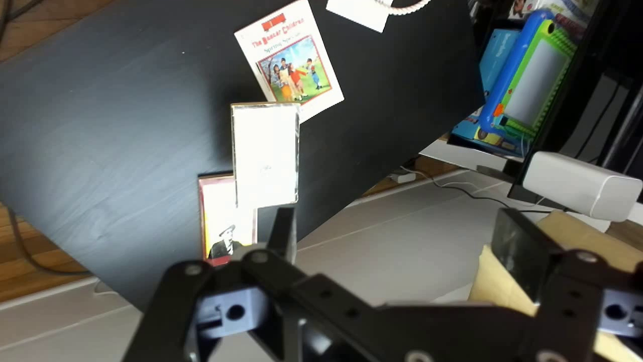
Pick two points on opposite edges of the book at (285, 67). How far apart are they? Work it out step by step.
Actual size ≈ 13.5 cm
Edge pixels: (258, 81), (325, 48)
Apparent size = √((325 − 258)² + (81 − 48)²) = 75 px
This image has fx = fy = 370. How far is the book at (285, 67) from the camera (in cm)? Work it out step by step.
Distance from the camera = focal length × actual size / apparent size = 370 × 13.5 / 75 = 66.6 cm
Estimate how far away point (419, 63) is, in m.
0.78
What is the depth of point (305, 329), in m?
0.10
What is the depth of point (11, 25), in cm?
90.3
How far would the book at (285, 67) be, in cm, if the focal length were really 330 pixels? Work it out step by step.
Distance from the camera = focal length × actual size / apparent size = 330 × 13.5 / 75 = 59.4 cm
